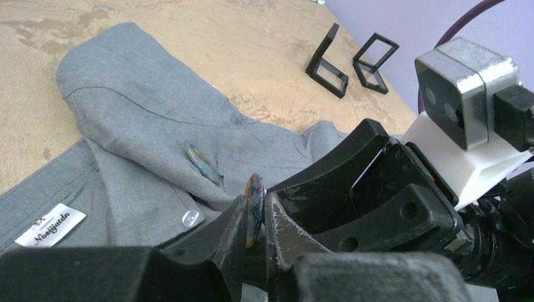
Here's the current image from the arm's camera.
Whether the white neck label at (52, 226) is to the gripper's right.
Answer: no
